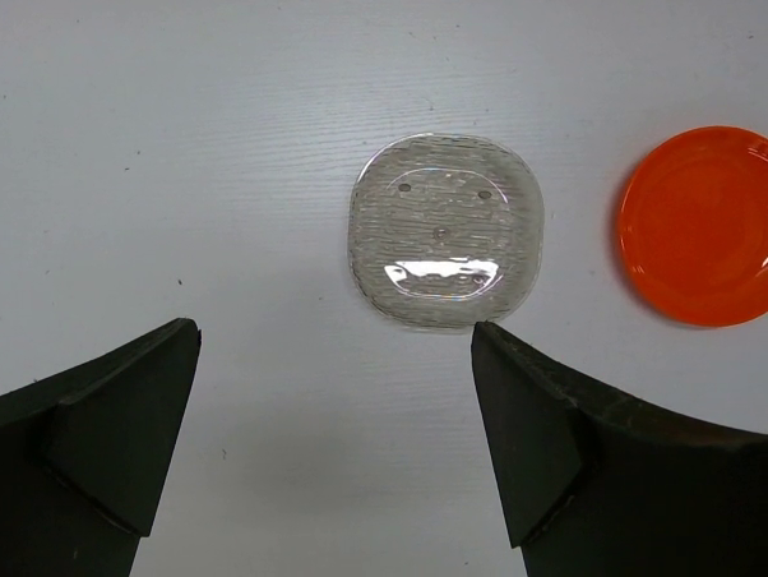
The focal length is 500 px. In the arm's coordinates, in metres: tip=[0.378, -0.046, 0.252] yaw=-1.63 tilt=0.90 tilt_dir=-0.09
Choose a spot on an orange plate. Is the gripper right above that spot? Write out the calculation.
Orange plate: pixel (693, 220)
Going straight down, the gripper lands at: (332, 302)
Offset right in the picture ~ 0.279 m
Offset up in the picture ~ 0.065 m
Picture right, in the arm's axes = (cos(yaw), sin(yaw)) = (cos(-1.63), sin(-1.63)) = (-0.059, -0.998)
Picture up, in the arm's axes = (-sin(yaw), cos(yaw)) = (0.998, -0.059)
Move = offset right * picture right + offset up * picture up = 0.279 * (-0.059, -0.998) + 0.065 * (0.998, -0.059) = (0.048, -0.282) m
Target = tip + move = (0.378, -0.046) + (0.048, -0.282) = (0.426, -0.328) m
Length of the move = sqrt(0.048**2 + (-0.282)**2) = 0.286 m
Lined up (within 0.02 m)? 0.286 >= 0.02, so no
